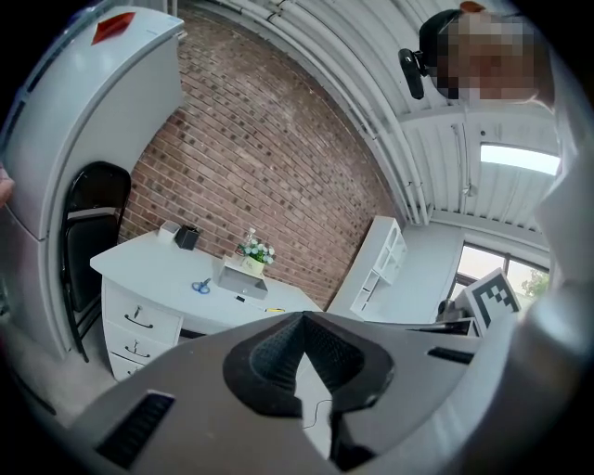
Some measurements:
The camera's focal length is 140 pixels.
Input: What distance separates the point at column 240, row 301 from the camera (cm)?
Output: 55.9
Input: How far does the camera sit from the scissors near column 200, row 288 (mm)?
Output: 456
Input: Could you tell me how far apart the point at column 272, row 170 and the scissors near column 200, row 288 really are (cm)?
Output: 88.0
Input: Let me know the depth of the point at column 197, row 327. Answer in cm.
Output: 33.7
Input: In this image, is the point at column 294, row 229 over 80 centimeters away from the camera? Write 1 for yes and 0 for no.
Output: 1
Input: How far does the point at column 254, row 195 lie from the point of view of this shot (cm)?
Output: 94.0
